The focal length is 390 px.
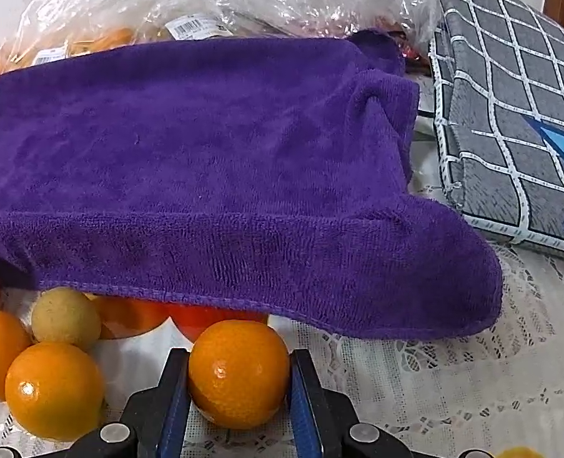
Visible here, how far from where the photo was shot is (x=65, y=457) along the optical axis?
2.32 inches

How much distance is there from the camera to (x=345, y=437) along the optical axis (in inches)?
2.98

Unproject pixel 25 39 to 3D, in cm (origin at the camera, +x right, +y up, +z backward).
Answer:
(-28.2, 22.7, -33.0)

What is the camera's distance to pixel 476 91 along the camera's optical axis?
0.225 meters

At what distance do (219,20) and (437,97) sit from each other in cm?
19.9

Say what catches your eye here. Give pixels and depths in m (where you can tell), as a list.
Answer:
- lace-covered worktop (450, 437)
- round orange (238, 372): 0.100 m

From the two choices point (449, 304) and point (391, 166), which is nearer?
point (449, 304)

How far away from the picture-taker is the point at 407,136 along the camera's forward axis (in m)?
0.191

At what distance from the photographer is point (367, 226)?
0.400 feet

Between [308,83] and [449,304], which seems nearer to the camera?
[449,304]

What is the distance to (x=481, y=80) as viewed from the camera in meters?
0.230

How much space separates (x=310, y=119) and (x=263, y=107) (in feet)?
0.121

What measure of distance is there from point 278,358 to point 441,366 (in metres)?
0.064

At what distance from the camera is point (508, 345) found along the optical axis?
130 millimetres

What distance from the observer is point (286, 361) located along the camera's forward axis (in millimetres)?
109

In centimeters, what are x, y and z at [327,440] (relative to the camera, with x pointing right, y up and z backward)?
(1.1, -4.5, -7.4)

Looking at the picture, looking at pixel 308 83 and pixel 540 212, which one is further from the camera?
pixel 308 83

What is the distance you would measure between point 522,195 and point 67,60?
13.74 inches
